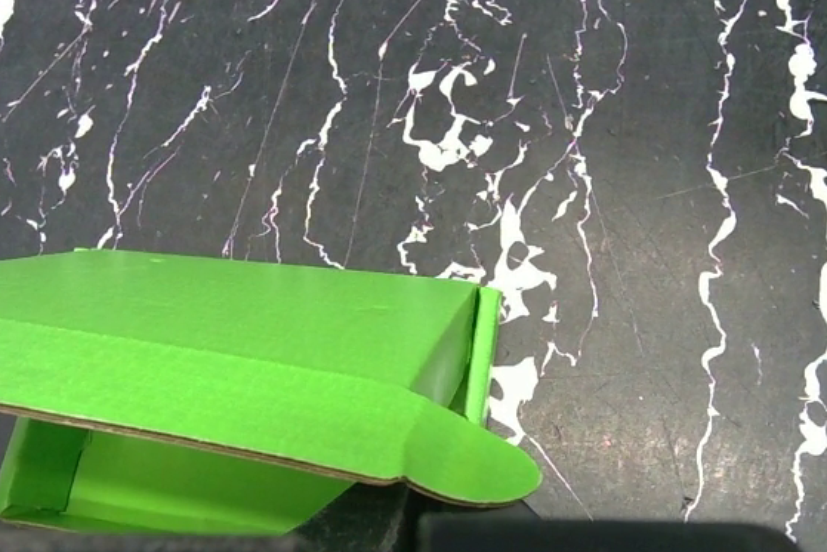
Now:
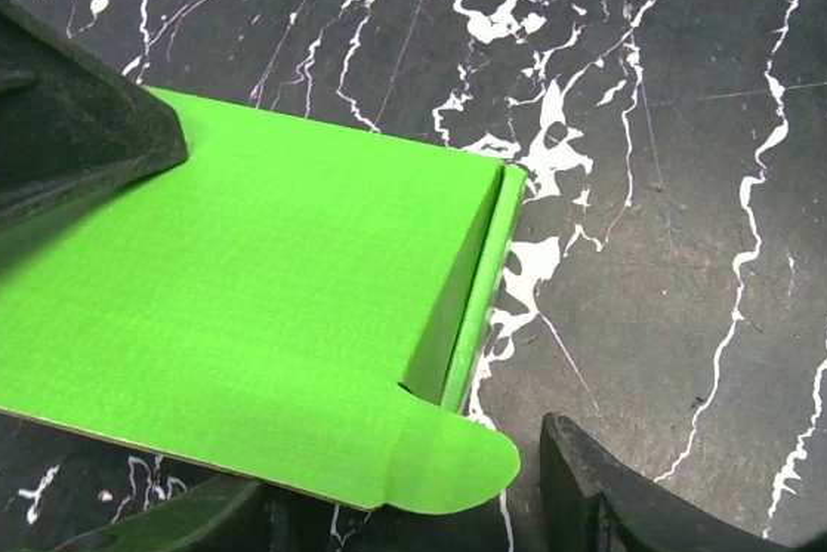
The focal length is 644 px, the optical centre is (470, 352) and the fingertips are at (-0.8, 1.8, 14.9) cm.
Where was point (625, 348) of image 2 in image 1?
[611, 458]
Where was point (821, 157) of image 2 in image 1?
[771, 243]
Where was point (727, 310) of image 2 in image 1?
[702, 407]
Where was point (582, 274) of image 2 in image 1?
[560, 390]
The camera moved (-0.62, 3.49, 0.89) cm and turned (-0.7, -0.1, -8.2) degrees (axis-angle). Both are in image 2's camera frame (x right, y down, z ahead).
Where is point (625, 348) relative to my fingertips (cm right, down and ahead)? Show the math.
In image 1: (611, 458)
Lens distortion: small
Corrected for the turn = (611, 458) rotated by (0.7, 0.1, 8.2) degrees = (596, 469)
Disparity in y = 469 - 348 = 121 px
Pixels from centre = 469 - 352 = 117 px
Depth = (focal length · move down - pixels from centre · move ahead) / disparity = (644 · 3.49 - 117 · 0.89) / 121 = (2247.56 - 104.13) / 121 = 2143.43 / 121 = 17.7 cm
Right of the camera = (x - centre x) · depth / focal length = (625 - 470) · 17.7 / 644 = 4.3 cm
Down from the camera = (y - centre y) · depth / focal length = (348 - 352) · 17.7 / 644 = -0.1 cm
Offset = (right, down, depth) - fingertips = (4.3, -0.1, 17.7) - (-0.8, 1.8, 14.9) = (5.1, -1.9, 2.8) cm
Between the fingers? no
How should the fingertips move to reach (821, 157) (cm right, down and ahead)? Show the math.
In image 1: (771, 243)
Lens distortion: small
Corrected for the turn = (771, 243) rotated by (0.7, 0.1, 8.2) degrees = (786, 279)
Disparity in y = 279 - 157 = 122 px
Pixels from centre = 279 - 352 = -73 px
Depth = (focal length · move down - pixels from centre · move ahead) / disparity = (644 · 3.49 - (-73) · 0.89) / 122 = (2247.56 - (-64.97)) / 122 = 2312.53 / 122 = 19.0 cm
Right of the camera ≈ 10.5 cm
Down from the camera ≈ -5.8 cm
Offset = (right, down, depth) - fingertips = (10.5, -5.8, 19.0) - (-0.8, 1.8, 14.9) = (11.3, -7.6, 4.1) cm
Between the fingers? no
